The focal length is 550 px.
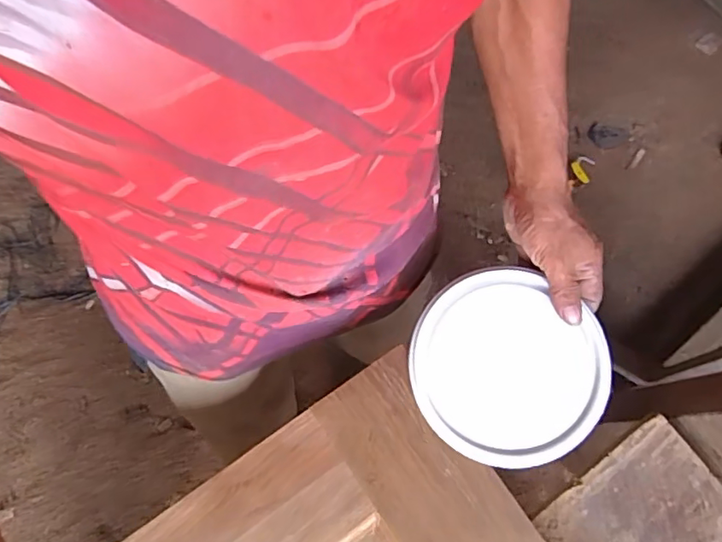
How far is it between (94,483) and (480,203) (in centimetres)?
110.0

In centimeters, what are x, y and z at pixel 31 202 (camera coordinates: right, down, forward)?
(-83.1, -17.4, 143.5)

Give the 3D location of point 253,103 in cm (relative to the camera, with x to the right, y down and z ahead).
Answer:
(-4.9, -7.6, 25.4)

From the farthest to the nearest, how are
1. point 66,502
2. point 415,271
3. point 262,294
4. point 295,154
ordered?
point 66,502 → point 415,271 → point 262,294 → point 295,154

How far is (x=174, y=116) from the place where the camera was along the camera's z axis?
0.817ft

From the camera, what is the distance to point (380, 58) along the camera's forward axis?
0.847 feet

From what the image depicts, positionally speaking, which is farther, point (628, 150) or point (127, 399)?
point (628, 150)

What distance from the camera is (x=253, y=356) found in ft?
1.807

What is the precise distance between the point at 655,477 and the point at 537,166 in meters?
0.315

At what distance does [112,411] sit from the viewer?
1290 mm

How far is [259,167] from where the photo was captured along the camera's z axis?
0.982ft

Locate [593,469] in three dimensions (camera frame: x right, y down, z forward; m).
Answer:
(0.221, 0.189, 0.516)

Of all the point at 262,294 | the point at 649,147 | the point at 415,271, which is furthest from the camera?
the point at 649,147

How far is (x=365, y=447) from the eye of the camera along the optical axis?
50.1 centimetres

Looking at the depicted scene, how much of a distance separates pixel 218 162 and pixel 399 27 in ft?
0.365

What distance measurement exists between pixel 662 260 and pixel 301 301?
1.255 metres

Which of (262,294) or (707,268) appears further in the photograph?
(707,268)

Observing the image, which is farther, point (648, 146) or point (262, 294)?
point (648, 146)

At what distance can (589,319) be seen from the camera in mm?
505

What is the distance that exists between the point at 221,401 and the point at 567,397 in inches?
14.81

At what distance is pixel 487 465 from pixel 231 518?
0.228m

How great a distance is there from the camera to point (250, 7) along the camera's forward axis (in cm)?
20.6

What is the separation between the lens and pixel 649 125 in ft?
5.029
